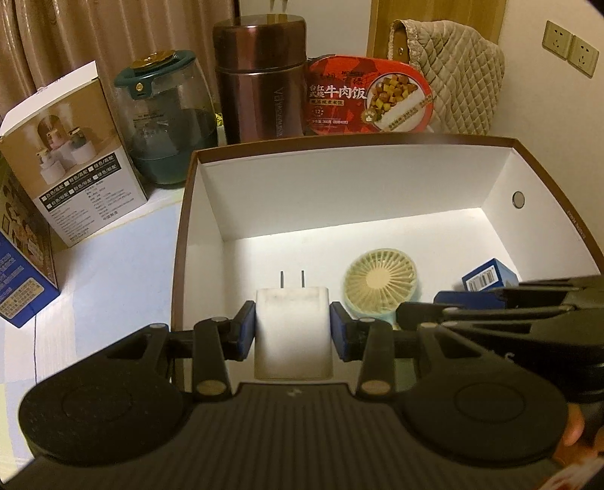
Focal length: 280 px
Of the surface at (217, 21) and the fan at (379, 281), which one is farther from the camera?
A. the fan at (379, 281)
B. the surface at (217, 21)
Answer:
B
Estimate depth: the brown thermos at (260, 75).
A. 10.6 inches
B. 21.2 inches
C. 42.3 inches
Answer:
A
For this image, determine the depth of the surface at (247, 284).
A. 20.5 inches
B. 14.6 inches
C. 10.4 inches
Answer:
C
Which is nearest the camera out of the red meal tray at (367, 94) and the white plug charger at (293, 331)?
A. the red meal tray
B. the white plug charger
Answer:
B
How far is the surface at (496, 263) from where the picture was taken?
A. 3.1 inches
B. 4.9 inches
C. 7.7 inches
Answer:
C
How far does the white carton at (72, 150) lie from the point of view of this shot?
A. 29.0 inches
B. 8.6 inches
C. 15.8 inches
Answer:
B
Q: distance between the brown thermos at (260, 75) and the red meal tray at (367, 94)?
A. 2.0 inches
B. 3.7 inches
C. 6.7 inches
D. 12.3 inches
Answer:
C
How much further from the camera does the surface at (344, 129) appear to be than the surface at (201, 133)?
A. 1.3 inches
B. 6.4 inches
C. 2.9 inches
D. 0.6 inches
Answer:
C
